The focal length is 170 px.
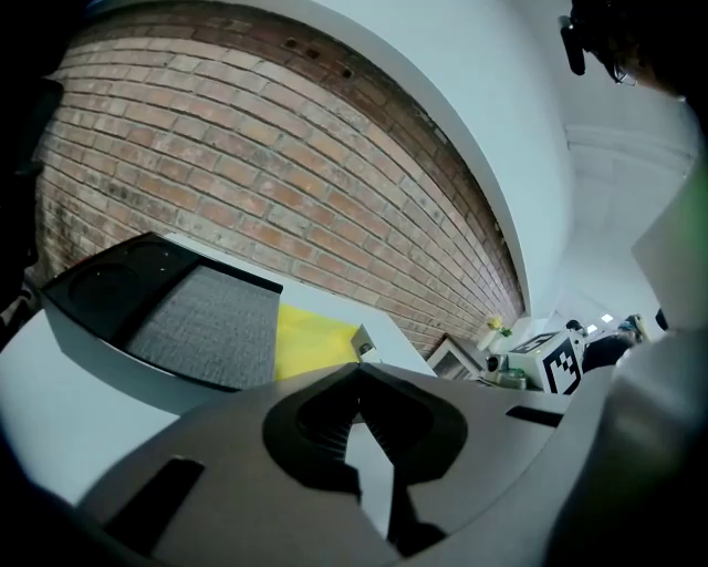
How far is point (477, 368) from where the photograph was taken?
30.17 inches

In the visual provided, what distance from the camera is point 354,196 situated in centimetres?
46.1

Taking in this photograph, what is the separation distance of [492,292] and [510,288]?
382 mm

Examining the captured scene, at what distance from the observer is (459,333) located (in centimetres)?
111.6

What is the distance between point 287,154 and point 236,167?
0.443 feet

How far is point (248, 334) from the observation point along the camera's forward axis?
0.549ft

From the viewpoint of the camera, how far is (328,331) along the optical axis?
346 millimetres

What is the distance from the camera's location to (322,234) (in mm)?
479

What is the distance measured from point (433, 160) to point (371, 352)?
2.103 feet

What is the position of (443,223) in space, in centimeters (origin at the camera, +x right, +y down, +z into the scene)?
(35.7, -24.2, 61.4)

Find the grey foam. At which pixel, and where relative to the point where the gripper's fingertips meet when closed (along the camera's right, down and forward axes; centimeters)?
(204,327), offset (-16.6, -0.7, 2.7)

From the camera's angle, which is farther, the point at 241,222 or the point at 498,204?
the point at 498,204

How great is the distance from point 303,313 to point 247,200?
0.334 meters

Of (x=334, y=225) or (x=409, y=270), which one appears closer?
(x=334, y=225)

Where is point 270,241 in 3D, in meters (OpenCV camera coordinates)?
(-0.239, -0.115, 0.436)

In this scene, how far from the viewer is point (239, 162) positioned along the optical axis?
317 millimetres

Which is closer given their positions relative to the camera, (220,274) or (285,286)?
(220,274)

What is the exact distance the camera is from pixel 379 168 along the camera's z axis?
1.462ft
